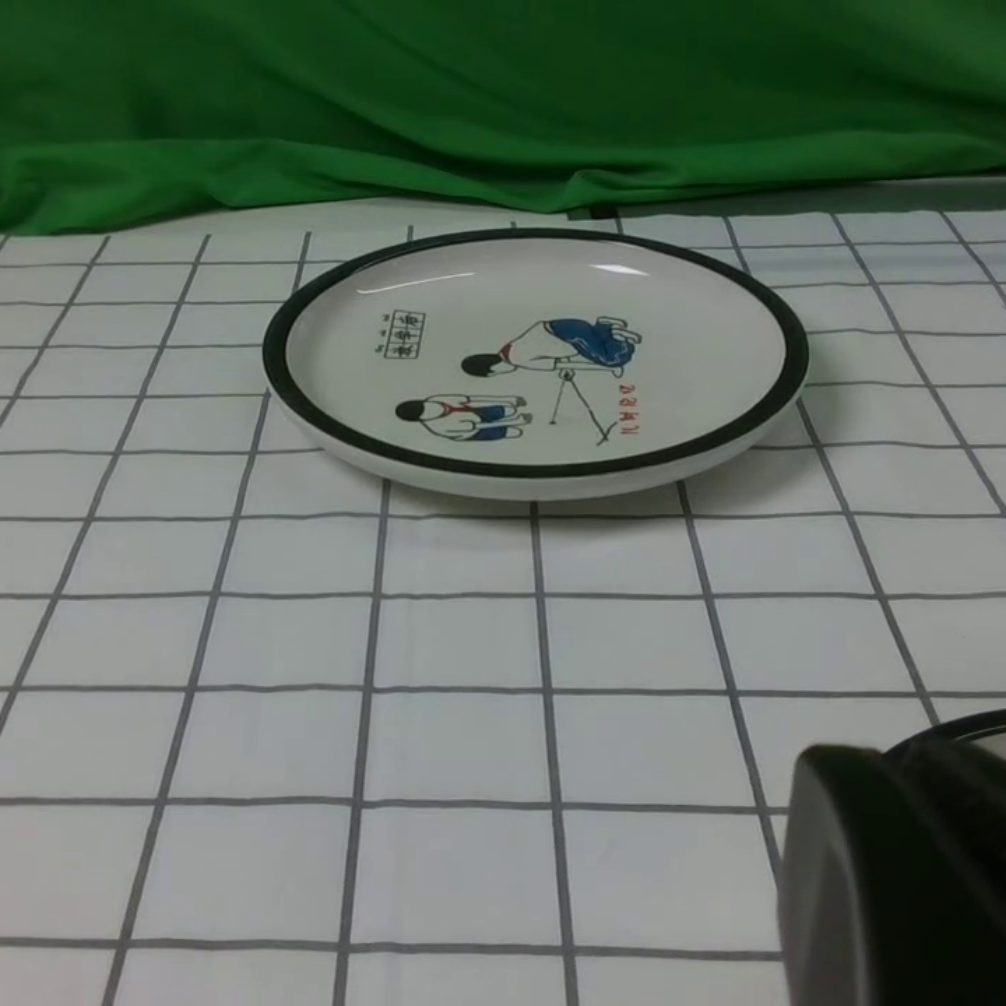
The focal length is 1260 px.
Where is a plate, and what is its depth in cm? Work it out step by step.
Pixel: (510, 365)
Endpoints: (264, 364), (806, 364)
Span in the image = 806 - 264 = 542 px
Real span: about 18.4 cm
Depth = focal length * real span / span in the image = 1260 * 18.4 / 542 = 42.8 cm
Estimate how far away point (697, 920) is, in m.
0.27
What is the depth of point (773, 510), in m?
0.39
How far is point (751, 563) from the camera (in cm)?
37.2
